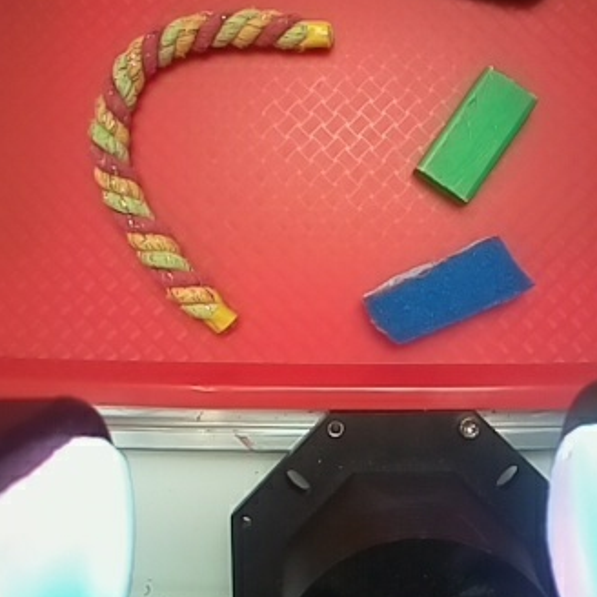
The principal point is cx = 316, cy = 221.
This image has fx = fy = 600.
(1) pos of the blue sponge relative to cam, x right, y up, z forward, in cm
Solution: 6.1, -3.1, 27.3
